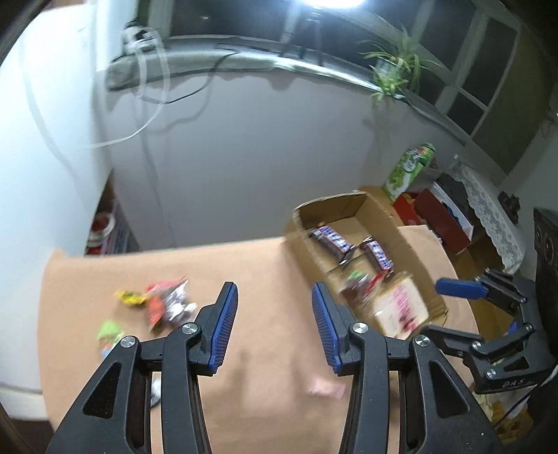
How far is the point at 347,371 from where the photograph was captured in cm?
6.5

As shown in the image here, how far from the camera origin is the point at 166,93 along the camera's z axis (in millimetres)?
401

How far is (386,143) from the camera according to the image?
2.334ft

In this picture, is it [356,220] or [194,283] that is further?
[356,220]

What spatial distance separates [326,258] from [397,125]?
66.9 cm

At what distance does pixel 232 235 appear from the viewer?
3.152 ft

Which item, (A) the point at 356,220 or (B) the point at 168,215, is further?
(B) the point at 168,215

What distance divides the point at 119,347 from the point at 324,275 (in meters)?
0.212

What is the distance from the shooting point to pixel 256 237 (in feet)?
3.356

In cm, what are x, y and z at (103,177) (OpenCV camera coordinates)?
(-49.0, -15.6, 45.5)

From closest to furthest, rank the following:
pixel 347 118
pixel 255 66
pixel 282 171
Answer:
pixel 255 66, pixel 347 118, pixel 282 171

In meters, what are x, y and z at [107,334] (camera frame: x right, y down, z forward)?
(-0.195, 0.120, 0.172)

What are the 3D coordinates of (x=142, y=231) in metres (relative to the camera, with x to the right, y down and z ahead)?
(-0.552, -0.004, 0.775)

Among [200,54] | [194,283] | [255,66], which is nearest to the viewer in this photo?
[194,283]

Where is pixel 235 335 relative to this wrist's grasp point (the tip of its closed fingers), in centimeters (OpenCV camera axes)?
(-4.7, 8.8, 10.1)

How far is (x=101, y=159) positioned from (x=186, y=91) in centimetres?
30.2

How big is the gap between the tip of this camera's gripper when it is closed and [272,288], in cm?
15.4

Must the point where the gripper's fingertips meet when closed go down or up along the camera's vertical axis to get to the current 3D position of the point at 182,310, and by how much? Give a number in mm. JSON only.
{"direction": "down", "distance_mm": 52}

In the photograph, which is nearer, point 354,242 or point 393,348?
point 393,348

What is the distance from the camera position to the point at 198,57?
0.350 m

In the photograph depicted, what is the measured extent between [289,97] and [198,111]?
24.8cm

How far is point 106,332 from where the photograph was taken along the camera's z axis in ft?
0.569

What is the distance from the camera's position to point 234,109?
50.1cm

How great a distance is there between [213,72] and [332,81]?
32.2cm

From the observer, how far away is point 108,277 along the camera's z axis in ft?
0.737

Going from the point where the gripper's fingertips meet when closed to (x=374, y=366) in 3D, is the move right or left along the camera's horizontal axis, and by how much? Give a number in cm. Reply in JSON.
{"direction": "right", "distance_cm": 3.3}

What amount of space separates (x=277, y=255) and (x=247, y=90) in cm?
43.2
